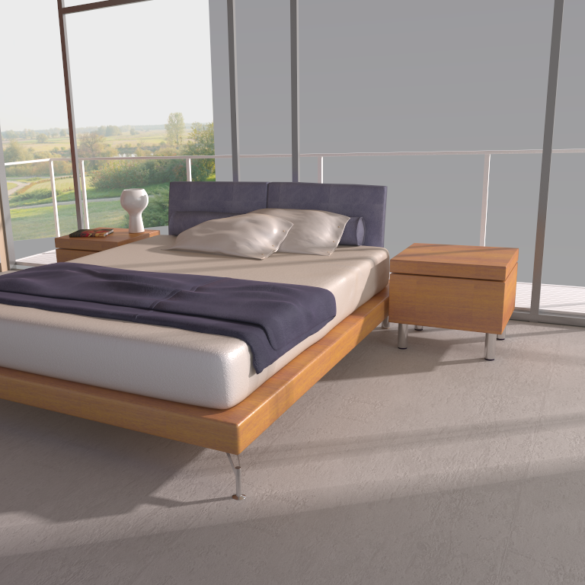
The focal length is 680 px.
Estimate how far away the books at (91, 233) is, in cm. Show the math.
Endpoints: (70, 233), (113, 232)
Actual span ≈ 34.5 cm
Apparent span = √((113 - 70)² + (233 - 232)²) = 43 px
Distance from the camera = focal length × actual span / apparent span = 680 × 34.5 / 43 = 545.6 cm
